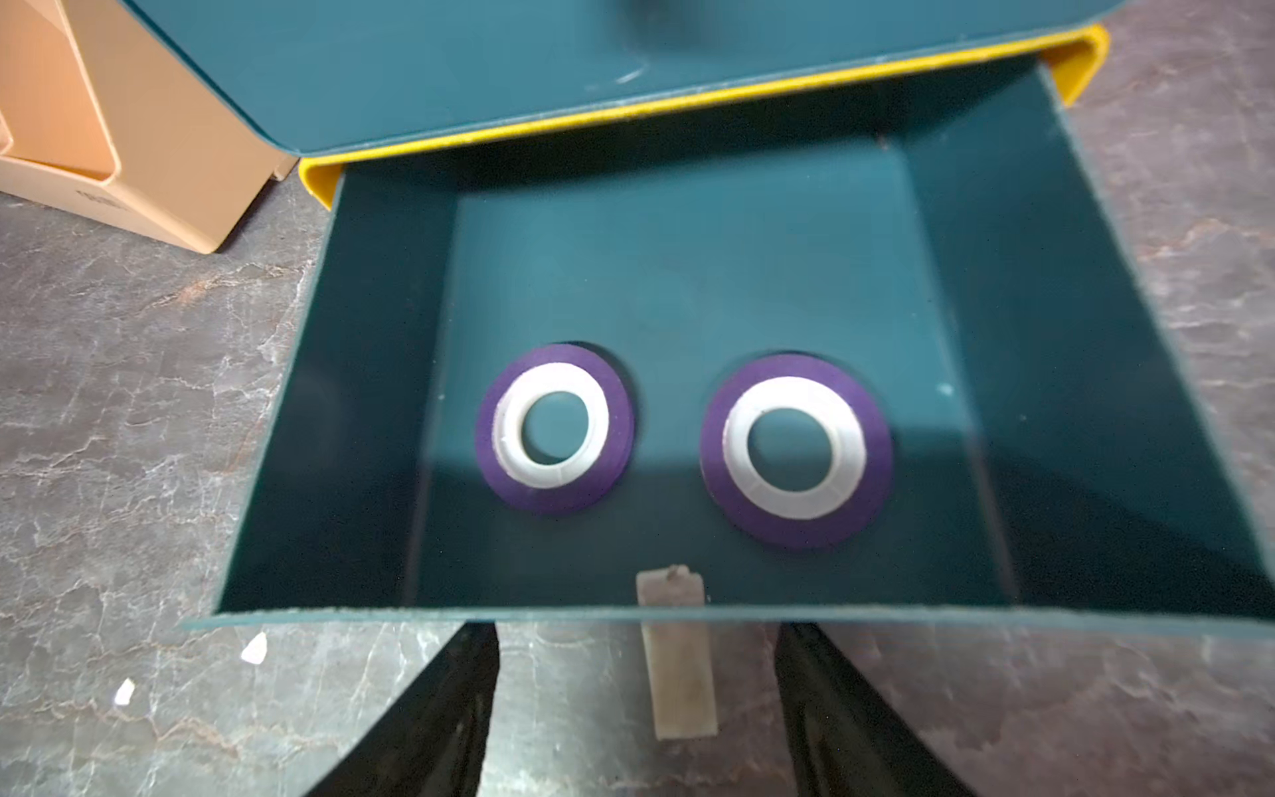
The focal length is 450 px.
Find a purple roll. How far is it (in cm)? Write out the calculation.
Position in the image: (560, 488)
Edge pixels: (554, 345), (554, 513)
Size in pixels = 513 - 345 = 168 px
True size ~ 5.3 cm
Depth = focal length * true size / size in pixels = 450 * 5.3 / 168 = 14.2 cm
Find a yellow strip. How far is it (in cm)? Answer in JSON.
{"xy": [1073, 51], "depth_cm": 9.4}
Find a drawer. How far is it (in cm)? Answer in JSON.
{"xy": [870, 225], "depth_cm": 16.0}
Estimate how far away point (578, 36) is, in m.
0.088
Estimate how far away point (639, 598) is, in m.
0.130
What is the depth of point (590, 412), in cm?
14.9
